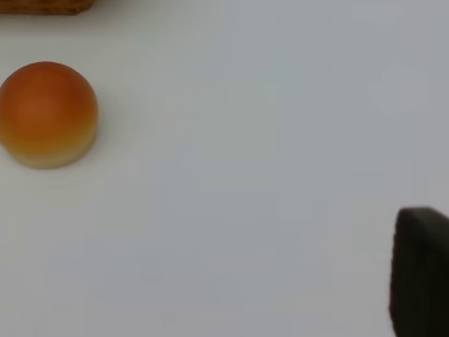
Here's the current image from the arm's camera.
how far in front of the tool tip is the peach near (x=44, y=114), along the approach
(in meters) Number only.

0.264

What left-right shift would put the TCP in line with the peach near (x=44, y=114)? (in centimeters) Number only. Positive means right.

-4.0

